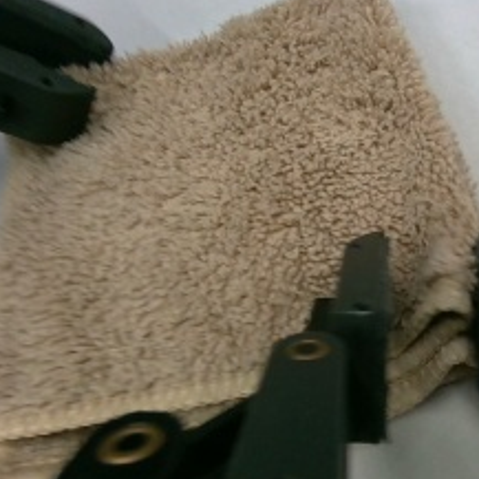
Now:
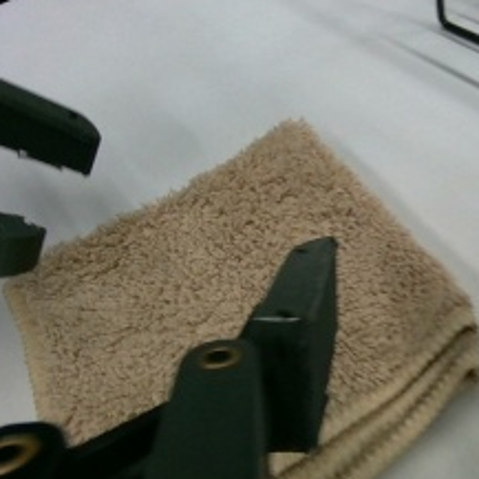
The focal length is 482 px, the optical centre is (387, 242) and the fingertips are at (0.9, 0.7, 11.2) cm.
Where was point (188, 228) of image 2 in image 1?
[204, 81]
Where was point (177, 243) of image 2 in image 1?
[185, 96]
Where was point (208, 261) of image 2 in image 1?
[207, 126]
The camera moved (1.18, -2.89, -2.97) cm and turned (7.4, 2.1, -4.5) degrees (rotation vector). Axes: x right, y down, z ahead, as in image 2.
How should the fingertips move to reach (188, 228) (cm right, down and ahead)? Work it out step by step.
Match in image 1: (204, 81)
Lens distortion: small
With the camera's turn undone = (204, 81) rotated by (-7.4, -2.1, 4.5) degrees = (201, 132)
Shift in y = 132 - 228 = -96 px
Pixels from centre = 132 - 242 = -110 px
Depth = (focal length * move down - pixels from centre * move ahead) / shift = (482 * (-2.89) - (-110) * (-2.97)) / (-96) = (-1392.98 - 326.7) / (-96) = -1719.68 / (-96) = 17.9 cm
Right of the camera = (x - centre x) * depth / focal length = (188 - 387) * 17.9 / 482 = -7.4 cm
Down from the camera = (y - centre y) * depth / focal length = (228 - 242) * 17.9 / 482 = -0.5 cm
Offset = (right, down, depth) - fingertips = (-7.4, -0.5, 17.9) - (0.9, 0.7, 11.2) = (-8.3, -1.2, 6.7) cm
If I closed now, would that point be between the fingertips? no
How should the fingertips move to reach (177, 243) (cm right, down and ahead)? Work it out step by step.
Match in image 1: (185, 96)
Lens distortion: small
With the camera's turn undone = (185, 96) rotated by (-7.4, -2.1, 4.5) degrees = (180, 144)
Shift in y = 144 - 243 = -99 px
Pixels from centre = 144 - 242 = -98 px
Depth = (focal length * move down - pixels from centre * move ahead) / shift = (482 * (-2.89) - (-98) * (-2.97)) / (-99) = (-1392.98 - 291.06) / (-99) = -1684.04 / (-99) = 17.0 cm
Right of the camera = (x - centre x) * depth / focal length = (177 - 387) * 17.0 / 482 = -7.4 cm
Down from the camera = (y - centre y) * depth / focal length = (243 - 242) * 17.0 / 482 = 0.0 cm
Offset = (right, down, depth) - fingertips = (-7.4, 0.0, 17.0) - (0.9, 0.7, 11.2) = (-8.3, -0.7, 5.8) cm
If I closed now, would that point be between the fingertips? no
